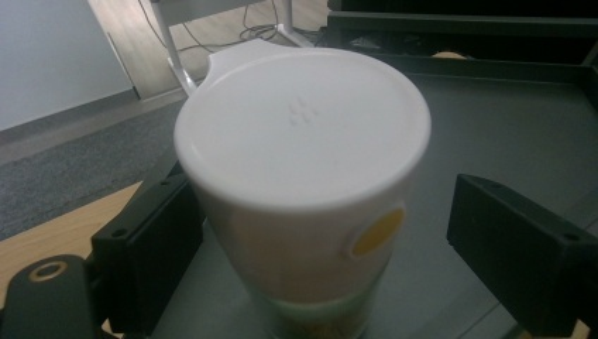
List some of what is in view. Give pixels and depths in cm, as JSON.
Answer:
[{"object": "white-lidded jar", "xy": [303, 184], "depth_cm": 6.8}]

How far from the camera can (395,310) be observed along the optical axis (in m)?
0.169

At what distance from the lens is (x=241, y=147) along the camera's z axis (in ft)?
0.251

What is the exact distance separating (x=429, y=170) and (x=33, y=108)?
1.903 meters

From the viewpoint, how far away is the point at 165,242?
0.078 m

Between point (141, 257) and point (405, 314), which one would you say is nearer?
point (141, 257)

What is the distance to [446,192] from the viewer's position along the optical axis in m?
0.217

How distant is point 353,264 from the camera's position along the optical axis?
8.6cm

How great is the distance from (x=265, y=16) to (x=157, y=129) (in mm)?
1330

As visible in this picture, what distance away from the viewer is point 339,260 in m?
0.081

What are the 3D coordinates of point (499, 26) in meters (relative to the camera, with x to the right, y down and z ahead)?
(0.206, -0.147, 0.312)

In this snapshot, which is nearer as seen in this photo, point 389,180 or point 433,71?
point 389,180

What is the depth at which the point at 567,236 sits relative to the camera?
6.4cm

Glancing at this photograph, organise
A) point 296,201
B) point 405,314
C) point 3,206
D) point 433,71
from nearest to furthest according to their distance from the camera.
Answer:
point 296,201 < point 405,314 < point 433,71 < point 3,206

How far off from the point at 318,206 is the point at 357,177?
11 mm

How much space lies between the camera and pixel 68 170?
4.585 feet

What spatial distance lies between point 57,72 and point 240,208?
73.95 inches

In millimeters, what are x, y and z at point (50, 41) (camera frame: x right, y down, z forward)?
(-1137, -586, 1388)
